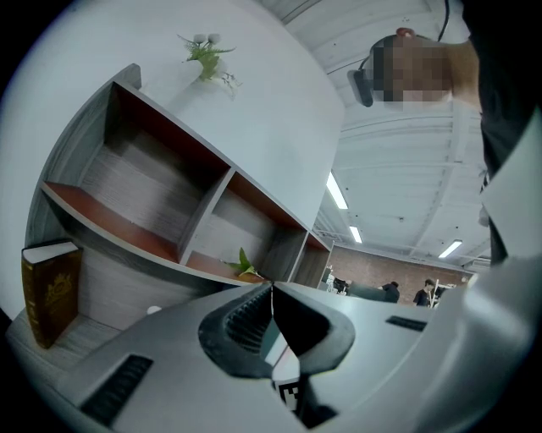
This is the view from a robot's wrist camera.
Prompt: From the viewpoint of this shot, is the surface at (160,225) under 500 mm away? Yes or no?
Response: Yes.

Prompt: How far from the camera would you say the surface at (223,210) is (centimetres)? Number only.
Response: 36.4

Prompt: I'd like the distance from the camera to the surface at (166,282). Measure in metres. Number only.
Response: 0.269

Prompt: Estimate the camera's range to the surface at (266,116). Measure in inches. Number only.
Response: 17.0

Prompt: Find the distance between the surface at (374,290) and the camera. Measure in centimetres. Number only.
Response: 150.2

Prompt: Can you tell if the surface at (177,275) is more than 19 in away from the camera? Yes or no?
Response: No.

